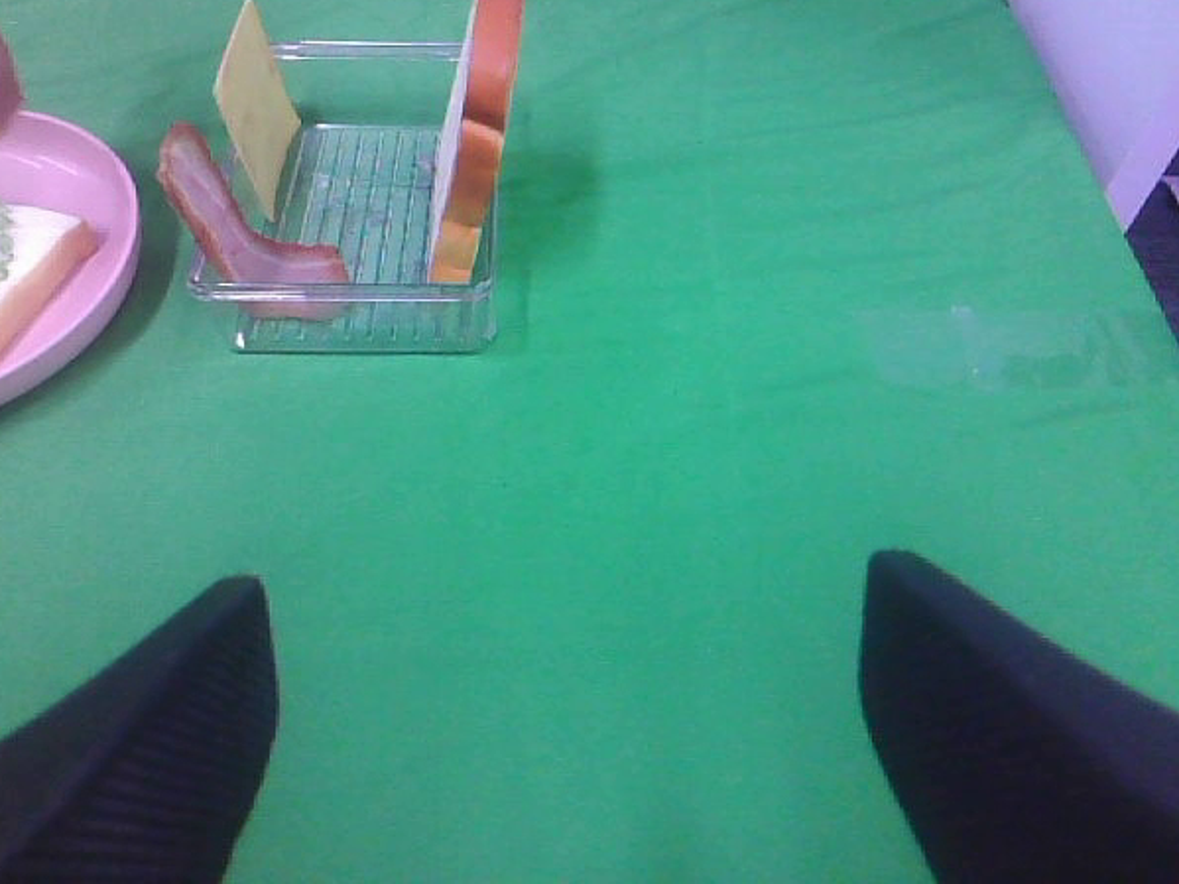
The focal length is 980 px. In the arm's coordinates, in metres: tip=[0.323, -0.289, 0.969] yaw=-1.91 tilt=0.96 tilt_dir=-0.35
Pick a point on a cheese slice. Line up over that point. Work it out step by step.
Cheese slice: at (52, 243)
Spot straight below the gripper: below the picture
Offset right in the picture ≈ -0.226 m
Offset up in the picture ≈ 0.278 m
Picture right, in the arm's axes = (cos(yaw), sin(yaw)) = (cos(-1.91), sin(-1.91)) = (-0.333, -0.943)
Picture up, in the arm's axes = (-sin(yaw), cos(yaw)) = (0.943, -0.333)
Move = offset right × picture right + offset up × picture up = -0.226 × (-0.333, -0.943) + 0.278 × (0.943, -0.333) = (0.337, 0.121) m
Goal = tip + move = (0.323, -0.289) + (0.337, 0.121) = (0.660, -0.168) m
Length of the move = √(0.337² + 0.121²) = 0.358 m
Lined up before the move (within 0.02 m)? 0.358 ≥ 0.02, so no
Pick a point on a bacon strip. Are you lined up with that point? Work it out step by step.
Bacon strip: at (245, 254)
Spot straight below the gripper: below the picture
Offset right in the picture ≈ -0.134 m
Offset up in the picture ≈ 0.268 m
Picture right, in the arm's axes = (cos(yaw), sin(yaw)) = (cos(-1.91), sin(-1.91)) = (-0.333, -0.943)
Picture up, in the arm's axes = (-sin(yaw), cos(yaw)) = (0.943, -0.333)
Move = offset right × picture right + offset up × picture up = -0.134 × (-0.333, -0.943) + 0.268 × (0.943, -0.333) = (0.297, 0.037) m
Goal = tip + move = (0.323, -0.289) + (0.297, 0.037) = (0.620, -0.252) m
Length of the move = √(0.297² + 0.037²) = 0.299 m
Lined up (within 0.02 m)? 0.299 ≥ 0.02, so no
